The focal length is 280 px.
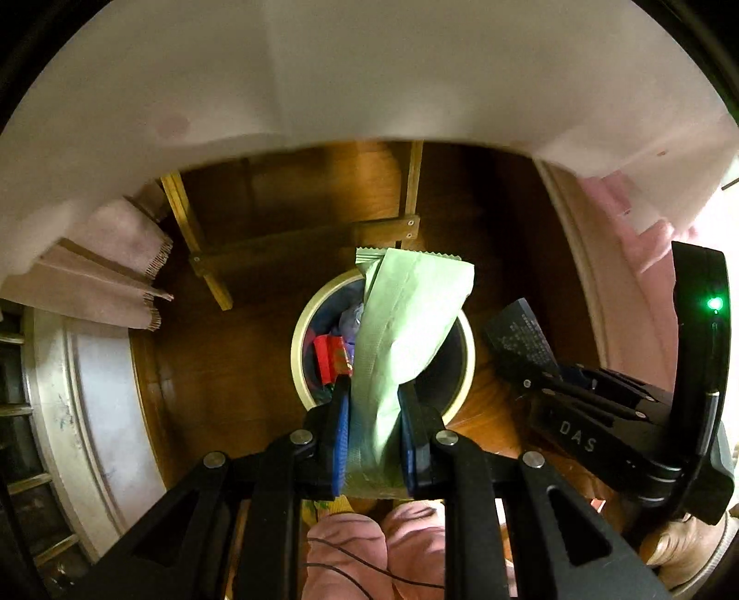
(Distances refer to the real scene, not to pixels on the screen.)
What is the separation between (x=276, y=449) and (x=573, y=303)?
54.7 cm

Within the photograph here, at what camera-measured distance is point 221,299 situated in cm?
52.5

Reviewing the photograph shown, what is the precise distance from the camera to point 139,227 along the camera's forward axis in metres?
0.384

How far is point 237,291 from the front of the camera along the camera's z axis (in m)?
0.572

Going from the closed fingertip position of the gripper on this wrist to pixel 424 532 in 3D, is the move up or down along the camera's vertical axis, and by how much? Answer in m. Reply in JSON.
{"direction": "down", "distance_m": 0.351}

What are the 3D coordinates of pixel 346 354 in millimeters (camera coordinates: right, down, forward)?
(-37, 69, 457)

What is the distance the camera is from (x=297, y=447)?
71mm

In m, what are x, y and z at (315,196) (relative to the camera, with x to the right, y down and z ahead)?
(-0.128, -0.274, 0.635)

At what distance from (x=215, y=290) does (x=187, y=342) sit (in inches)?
6.16

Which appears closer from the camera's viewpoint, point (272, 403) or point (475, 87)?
point (475, 87)

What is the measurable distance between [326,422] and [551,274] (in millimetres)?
573

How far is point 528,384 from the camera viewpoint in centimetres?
13.9

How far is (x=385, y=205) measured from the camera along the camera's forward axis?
656 mm

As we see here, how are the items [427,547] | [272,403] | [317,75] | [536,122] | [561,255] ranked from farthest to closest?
[272,403] > [561,255] > [427,547] > [536,122] > [317,75]

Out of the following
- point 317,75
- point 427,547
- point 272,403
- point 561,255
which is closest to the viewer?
point 317,75

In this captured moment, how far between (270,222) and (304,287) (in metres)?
0.180

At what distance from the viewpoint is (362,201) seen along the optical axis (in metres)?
0.650

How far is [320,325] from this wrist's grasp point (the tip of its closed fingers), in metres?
0.314

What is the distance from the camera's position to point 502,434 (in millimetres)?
608

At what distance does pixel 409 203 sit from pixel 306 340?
282 millimetres

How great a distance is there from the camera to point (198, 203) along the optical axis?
1.937ft

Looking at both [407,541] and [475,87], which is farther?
[407,541]

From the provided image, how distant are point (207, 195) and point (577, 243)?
806 mm

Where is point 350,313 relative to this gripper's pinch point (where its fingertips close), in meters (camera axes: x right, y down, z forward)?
(-0.030, -0.032, 0.329)

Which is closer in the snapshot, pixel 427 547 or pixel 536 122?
pixel 536 122

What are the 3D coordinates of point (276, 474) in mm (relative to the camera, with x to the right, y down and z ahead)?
(-23, 41, 60)

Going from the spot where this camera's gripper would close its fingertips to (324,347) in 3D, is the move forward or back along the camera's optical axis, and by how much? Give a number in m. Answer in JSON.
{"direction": "forward", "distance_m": 0.325}
